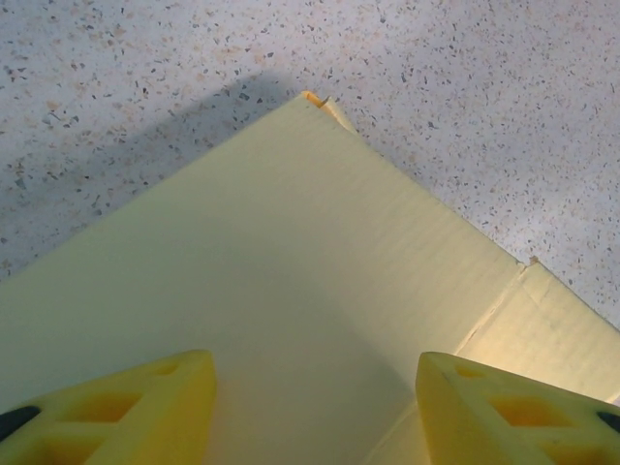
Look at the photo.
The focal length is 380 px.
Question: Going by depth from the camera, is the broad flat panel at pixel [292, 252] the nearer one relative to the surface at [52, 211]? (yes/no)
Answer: yes

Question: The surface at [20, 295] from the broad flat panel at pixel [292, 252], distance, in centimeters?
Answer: approximately 7.5 cm

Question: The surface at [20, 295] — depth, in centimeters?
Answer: approximately 10.1 cm

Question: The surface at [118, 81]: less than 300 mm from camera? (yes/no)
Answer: yes

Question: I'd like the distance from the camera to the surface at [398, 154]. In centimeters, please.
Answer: approximately 21.3 cm

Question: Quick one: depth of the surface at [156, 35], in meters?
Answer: approximately 0.172 m

